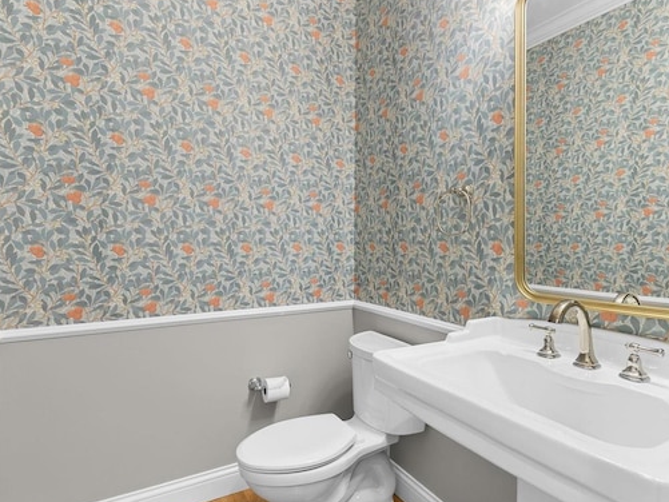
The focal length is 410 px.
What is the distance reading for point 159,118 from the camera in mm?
1785

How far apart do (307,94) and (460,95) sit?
84 centimetres

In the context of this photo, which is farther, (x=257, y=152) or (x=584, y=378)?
(x=257, y=152)

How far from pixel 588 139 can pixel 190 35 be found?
1.64m

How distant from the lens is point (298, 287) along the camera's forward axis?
83.5 inches

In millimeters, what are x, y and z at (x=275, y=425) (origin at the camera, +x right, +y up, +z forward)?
(-241, -723, 1742)

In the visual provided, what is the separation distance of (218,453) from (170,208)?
3.68ft

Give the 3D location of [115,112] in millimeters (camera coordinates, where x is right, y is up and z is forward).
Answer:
(-882, 559, 1710)

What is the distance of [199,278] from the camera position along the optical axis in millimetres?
1887

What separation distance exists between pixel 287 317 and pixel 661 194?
5.18ft

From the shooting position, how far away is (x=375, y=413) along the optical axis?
5.83ft

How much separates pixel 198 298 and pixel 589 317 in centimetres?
153

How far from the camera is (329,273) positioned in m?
2.21

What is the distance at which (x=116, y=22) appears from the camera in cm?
170

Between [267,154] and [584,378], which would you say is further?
[267,154]

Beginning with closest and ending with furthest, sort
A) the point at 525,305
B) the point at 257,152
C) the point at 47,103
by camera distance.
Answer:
the point at 525,305, the point at 47,103, the point at 257,152

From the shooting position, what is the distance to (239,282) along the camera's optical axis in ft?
6.48

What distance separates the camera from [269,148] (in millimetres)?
2018

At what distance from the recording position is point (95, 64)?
167 centimetres

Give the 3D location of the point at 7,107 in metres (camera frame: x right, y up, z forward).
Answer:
(-1.18, 0.52, 1.55)

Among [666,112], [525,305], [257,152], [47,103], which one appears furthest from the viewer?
[257,152]

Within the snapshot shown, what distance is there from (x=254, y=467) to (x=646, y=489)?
1.21 metres

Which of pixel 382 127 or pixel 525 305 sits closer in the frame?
pixel 525 305
